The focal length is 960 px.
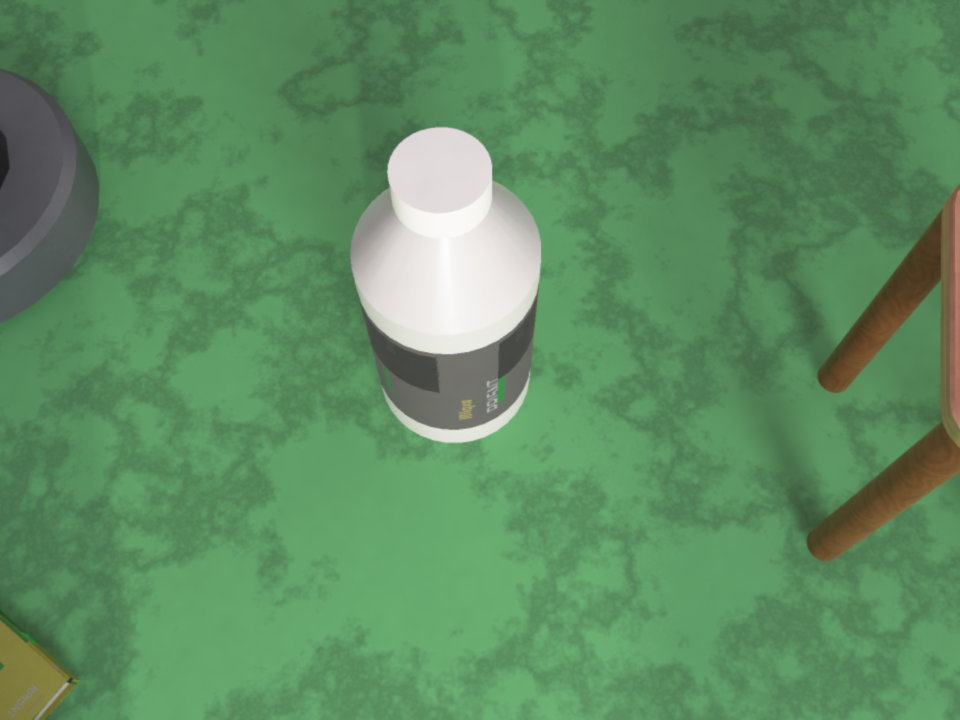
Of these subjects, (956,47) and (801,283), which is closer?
(801,283)

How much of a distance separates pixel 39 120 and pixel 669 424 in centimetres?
30.1

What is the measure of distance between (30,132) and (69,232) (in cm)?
4.8

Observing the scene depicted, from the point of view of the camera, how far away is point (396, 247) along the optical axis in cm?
29.0

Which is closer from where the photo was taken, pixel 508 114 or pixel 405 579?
pixel 405 579

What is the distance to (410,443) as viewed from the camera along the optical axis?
1.280 ft

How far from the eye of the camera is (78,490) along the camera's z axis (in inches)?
15.07

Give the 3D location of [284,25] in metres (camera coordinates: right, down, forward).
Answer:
(-0.099, -0.170, 0.485)

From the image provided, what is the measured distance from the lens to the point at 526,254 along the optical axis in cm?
30.4

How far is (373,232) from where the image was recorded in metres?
0.300

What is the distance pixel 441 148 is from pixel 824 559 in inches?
8.59

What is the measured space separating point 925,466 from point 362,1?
0.360 m

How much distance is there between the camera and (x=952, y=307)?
266 millimetres

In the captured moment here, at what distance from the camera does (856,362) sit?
1.218 ft

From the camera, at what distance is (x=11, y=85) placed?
42.6cm

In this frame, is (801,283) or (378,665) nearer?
(378,665)

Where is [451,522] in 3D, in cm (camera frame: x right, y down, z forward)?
(-1.1, 6.4, 37.6)
